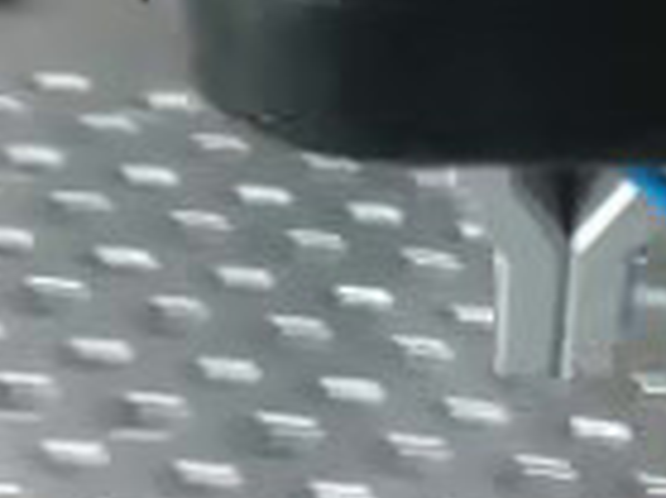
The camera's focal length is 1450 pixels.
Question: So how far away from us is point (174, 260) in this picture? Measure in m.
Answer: 0.249 meters

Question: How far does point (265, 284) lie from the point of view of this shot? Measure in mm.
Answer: 248 millimeters

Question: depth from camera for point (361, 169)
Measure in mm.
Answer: 267 millimeters

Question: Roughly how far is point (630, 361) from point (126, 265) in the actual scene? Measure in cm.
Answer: 8.6 centimeters

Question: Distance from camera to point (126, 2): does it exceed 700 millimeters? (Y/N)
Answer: N

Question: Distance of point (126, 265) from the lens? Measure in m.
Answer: 0.248 meters

